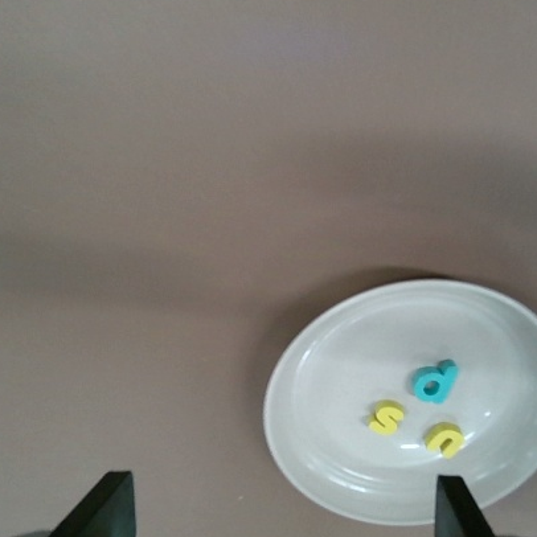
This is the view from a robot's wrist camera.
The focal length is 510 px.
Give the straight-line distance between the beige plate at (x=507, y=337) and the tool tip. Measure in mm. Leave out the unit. 210
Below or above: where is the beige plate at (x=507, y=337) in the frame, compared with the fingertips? above
